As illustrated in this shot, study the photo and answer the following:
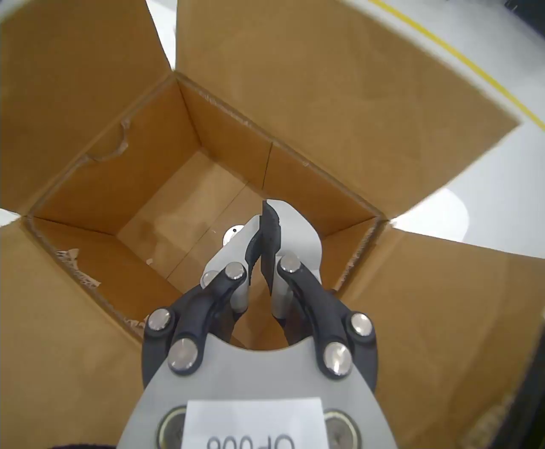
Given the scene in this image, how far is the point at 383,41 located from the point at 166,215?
0.35m

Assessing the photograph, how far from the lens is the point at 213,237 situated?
1.151 ft

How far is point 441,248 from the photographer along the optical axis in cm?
16.2

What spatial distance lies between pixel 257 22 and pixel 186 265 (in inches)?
12.77

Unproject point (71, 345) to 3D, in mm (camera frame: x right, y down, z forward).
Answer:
(-152, 101, 152)

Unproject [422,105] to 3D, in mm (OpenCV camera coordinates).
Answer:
(115, -83, 138)

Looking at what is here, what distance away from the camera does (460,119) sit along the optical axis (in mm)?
131

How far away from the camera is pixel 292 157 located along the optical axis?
226 mm

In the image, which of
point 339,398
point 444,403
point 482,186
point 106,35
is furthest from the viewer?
point 482,186

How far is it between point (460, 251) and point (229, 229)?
0.970 ft

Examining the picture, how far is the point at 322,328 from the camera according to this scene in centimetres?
6.5

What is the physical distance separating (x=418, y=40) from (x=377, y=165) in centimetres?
9.2

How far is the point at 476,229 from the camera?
1.270ft

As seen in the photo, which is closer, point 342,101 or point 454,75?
point 454,75

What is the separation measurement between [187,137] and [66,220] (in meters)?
0.20

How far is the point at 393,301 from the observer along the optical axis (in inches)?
6.39

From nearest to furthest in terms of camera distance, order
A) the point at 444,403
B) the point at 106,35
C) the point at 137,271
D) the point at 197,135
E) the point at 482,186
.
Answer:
the point at 444,403 → the point at 106,35 → the point at 137,271 → the point at 197,135 → the point at 482,186

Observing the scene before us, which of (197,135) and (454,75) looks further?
(197,135)

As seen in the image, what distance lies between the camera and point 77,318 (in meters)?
0.16

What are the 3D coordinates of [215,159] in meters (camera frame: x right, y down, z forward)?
(-0.090, -0.109, 0.377)

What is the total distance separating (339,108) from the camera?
0.17 metres

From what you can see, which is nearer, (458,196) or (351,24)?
(351,24)

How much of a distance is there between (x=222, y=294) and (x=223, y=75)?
22.1cm
